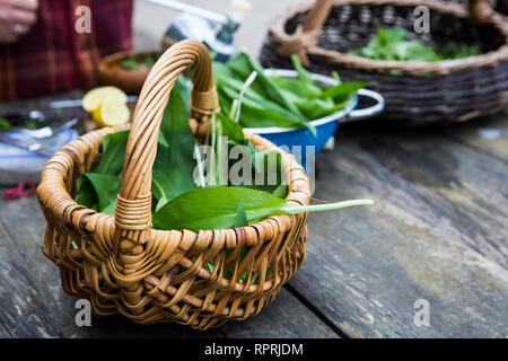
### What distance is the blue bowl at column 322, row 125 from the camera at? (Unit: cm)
92.4 centimeters

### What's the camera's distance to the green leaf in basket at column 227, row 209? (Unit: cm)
70.4 centimeters

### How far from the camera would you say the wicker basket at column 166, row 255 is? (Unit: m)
0.646 meters

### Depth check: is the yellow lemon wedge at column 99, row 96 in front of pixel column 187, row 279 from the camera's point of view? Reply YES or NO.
NO

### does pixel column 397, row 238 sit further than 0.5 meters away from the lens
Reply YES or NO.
YES

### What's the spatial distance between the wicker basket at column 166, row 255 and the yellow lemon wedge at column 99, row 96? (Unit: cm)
47.0 centimeters

